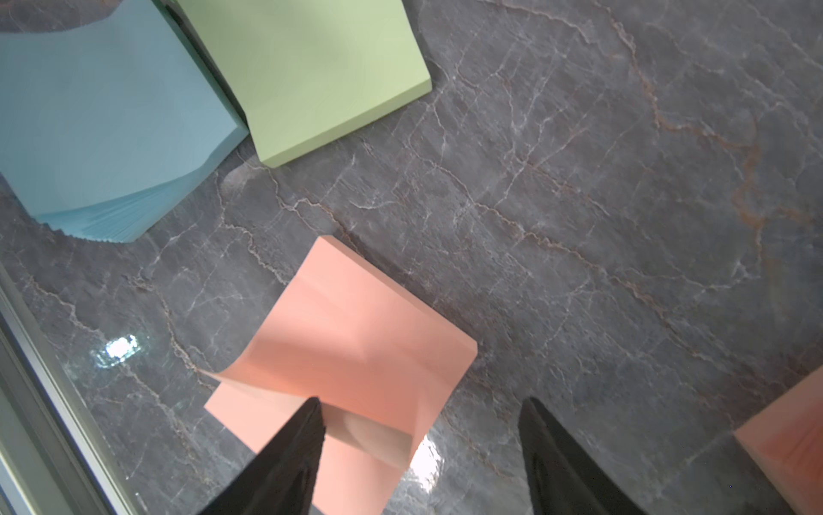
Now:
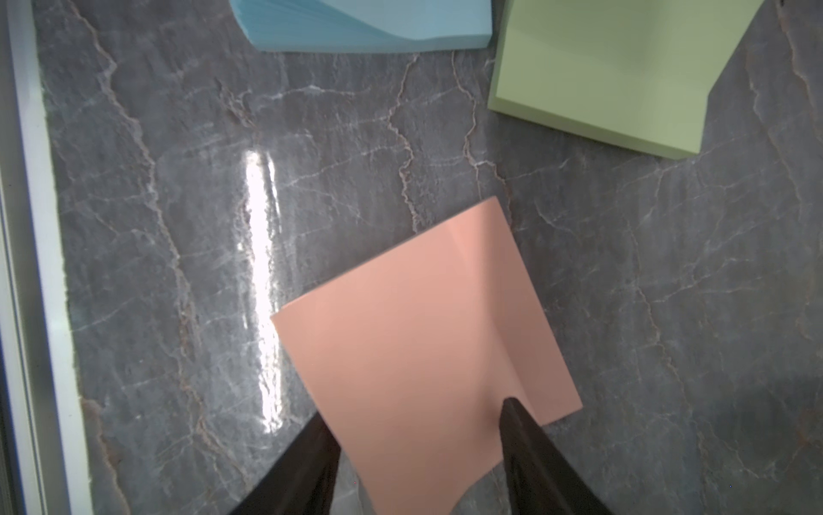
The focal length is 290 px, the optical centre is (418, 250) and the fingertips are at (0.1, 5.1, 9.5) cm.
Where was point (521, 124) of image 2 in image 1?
[306, 158]
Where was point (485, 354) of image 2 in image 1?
[369, 345]
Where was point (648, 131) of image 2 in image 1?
[383, 93]
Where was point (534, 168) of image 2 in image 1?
[334, 179]
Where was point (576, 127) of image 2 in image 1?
[338, 131]
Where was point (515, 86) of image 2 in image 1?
[274, 141]
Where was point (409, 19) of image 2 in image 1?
[184, 158]
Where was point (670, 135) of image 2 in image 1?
[400, 83]
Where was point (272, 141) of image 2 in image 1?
[168, 288]
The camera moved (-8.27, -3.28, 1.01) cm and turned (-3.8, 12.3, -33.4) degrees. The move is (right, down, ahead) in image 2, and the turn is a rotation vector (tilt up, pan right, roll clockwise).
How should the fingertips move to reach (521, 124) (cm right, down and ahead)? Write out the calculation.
Same point in image 1: (306, 158)
Lens distortion: small
With the camera's turn undone = (306, 158) rotated by (3.8, -12.3, 33.4) degrees = (313, 56)
Disparity in x = 313 − 521 = -208 px
Pixels from centre = 313 − 418 = -105 px
Depth = (focal length × move right − pixels from centre × move ahead) ÷ disparity = (290 × (-8.27) − (-105) × 1.01) ÷ (-208) = (-2398.3 − (-106.05)) ÷ (-208) = -2292.25 ÷ (-208) = 11.0 cm
Right of the camera ≈ 3.9 cm
Down from the camera ≈ -4.4 cm
From the fingertips = (right, down, depth) − fingertips = (3.9, -4.4, 11.0) − (0.1, 5.1, 9.5) = (3.8, -9.5, 1.5) cm
Between the fingers? no
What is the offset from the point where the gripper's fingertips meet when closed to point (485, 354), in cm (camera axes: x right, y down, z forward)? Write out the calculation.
Same point in image 1: (369, 345)
Lens distortion: small
With the camera's turn undone = (369, 345) rotated by (3.8, -12.3, 33.4) degrees = (263, 268)
Disparity in x = 263 − 485 = -222 px
Pixels from centre = 263 − 418 = -155 px
Depth = (focal length × move right − pixels from centre × move ahead) ÷ disparity = (290 × (-8.27) − (-155) × 1.01) ÷ (-222) = (-2398.3 − (-156.55)) ÷ (-222) = -2241.75 ÷ (-222) = 10.1 cm
Right of the camera ≈ 2.3 cm
Down from the camera ≈ 3.4 cm
From the fingertips = (right, down, depth) − fingertips = (2.3, 3.4, 10.1) − (0.1, 5.1, 9.5) = (2.2, -1.7, 0.6) cm
Between the fingers? maybe
